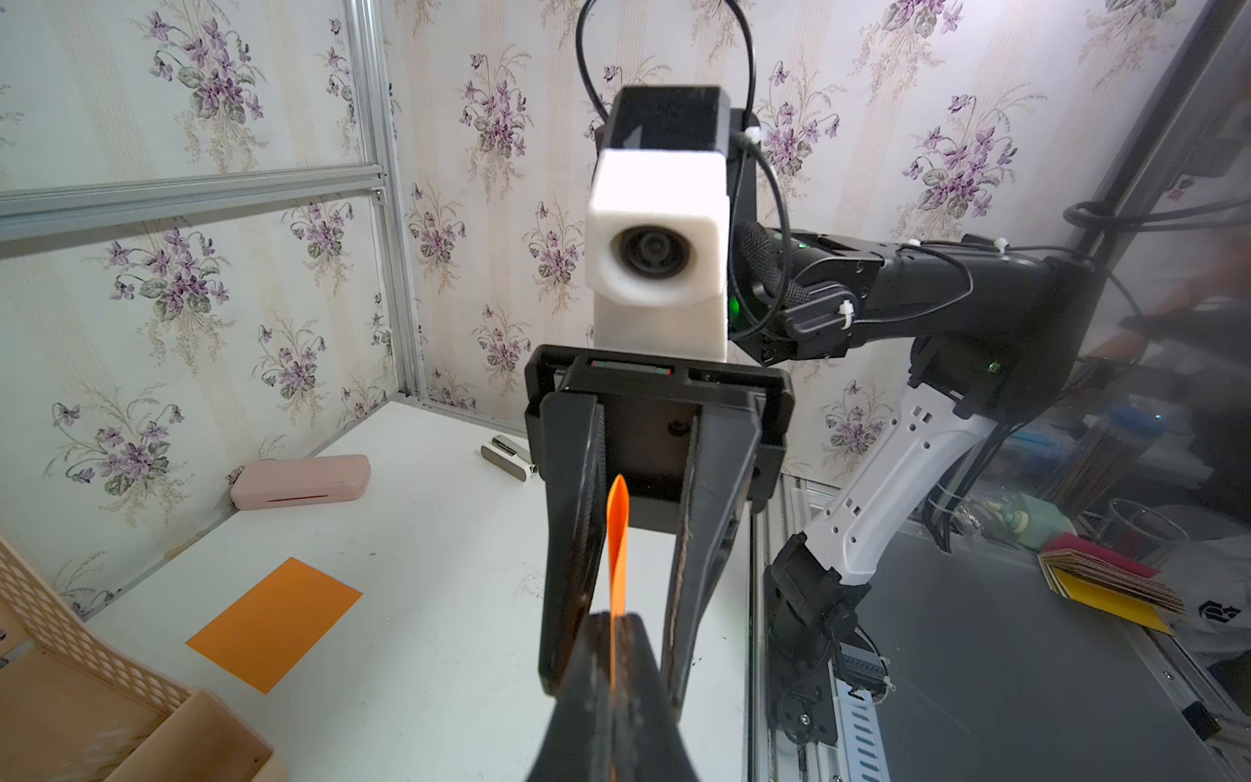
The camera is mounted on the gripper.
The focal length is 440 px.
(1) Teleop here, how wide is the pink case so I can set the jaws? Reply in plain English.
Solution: About 7.1cm, judging by the image.
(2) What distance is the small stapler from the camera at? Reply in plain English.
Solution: Close to 73.5cm.
